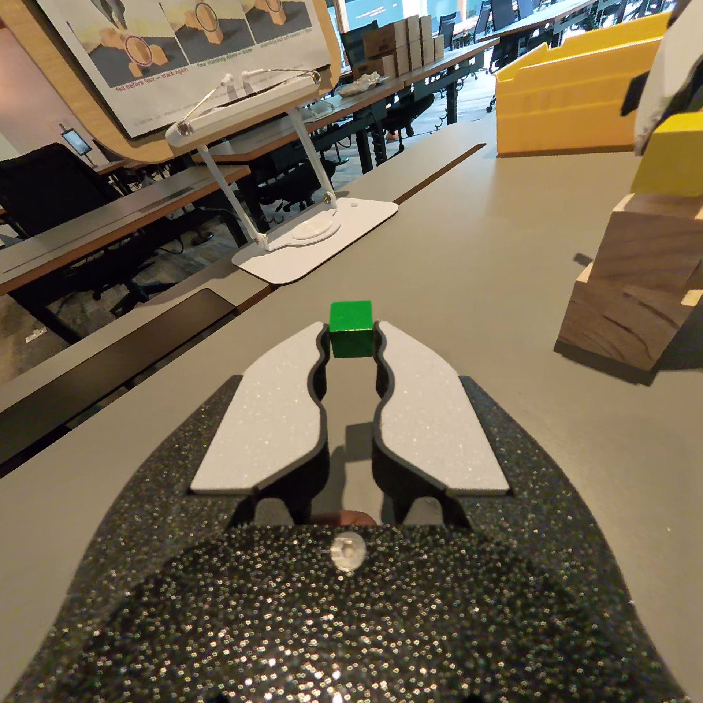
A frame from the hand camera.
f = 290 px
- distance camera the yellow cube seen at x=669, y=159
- Roughly 128 millimeters
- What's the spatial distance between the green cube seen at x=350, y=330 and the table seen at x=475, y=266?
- Roughly 214 millimeters
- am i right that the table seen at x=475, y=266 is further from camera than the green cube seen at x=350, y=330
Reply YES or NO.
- YES
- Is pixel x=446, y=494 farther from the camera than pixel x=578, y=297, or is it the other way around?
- Pixel x=578, y=297
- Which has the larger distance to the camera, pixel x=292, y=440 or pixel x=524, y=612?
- Pixel x=292, y=440
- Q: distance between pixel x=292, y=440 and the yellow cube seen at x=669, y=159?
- Roughly 194 millimeters
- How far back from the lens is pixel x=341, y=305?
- Roughly 143 millimeters
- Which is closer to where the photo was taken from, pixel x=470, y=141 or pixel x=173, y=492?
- Pixel x=173, y=492
